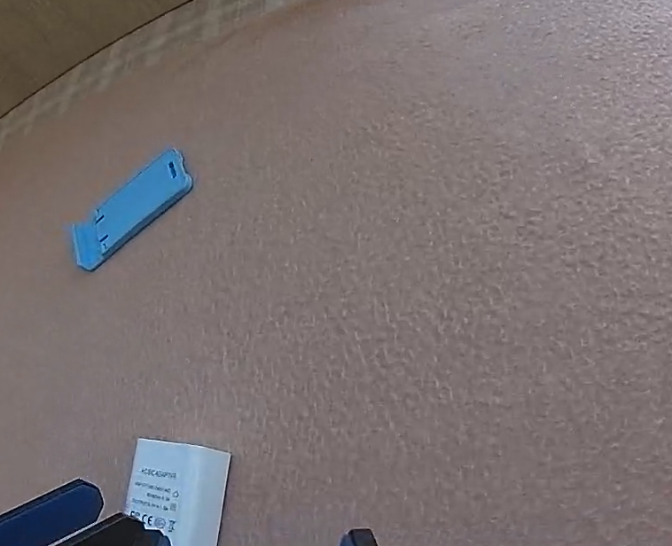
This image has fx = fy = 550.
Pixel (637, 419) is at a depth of 0.146 m.
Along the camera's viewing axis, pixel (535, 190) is 0.193 m out.
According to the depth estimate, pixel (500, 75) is 0.221 m from the camera.
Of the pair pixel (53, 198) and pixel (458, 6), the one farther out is pixel (53, 198).
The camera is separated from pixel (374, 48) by 0.258 m.
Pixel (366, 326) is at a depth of 0.196 m.
